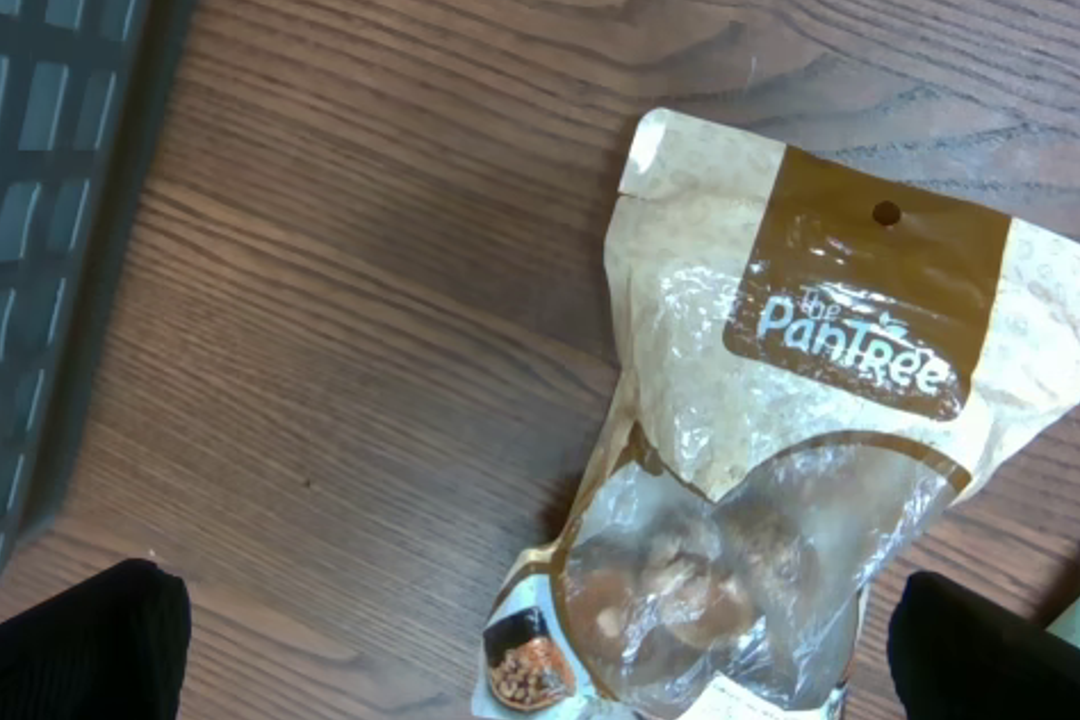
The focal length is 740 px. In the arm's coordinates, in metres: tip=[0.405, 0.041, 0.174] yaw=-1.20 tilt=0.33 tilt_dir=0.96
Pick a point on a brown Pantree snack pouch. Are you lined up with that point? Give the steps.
Brown Pantree snack pouch: pixel (864, 329)
Going straight down, the gripper lands at: (617, 363)
Offset right in the image ~ 0.072 m
Offset up in the image ~ 0.018 m
Image right, in the arm's axes = (cos(yaw), sin(yaw)) = (cos(-1.20), sin(-1.20)) = (0.362, -0.932)
Image up, in the arm's axes = (-sin(yaw), cos(yaw)) = (0.932, 0.362)
Move = offset right * image right + offset up * image up = 0.072 * (0.362, -0.932) + 0.018 * (0.932, 0.362) = (0.043, -0.061) m
New position = tip + move = (0.405, 0.041) + (0.043, -0.061) = (0.448, -0.020) m
Length of the move = sqrt(0.043**2 + (-0.061)**2) = 0.075 m
Lined up (within 0.02 m)? 0.075 >= 0.02, so no
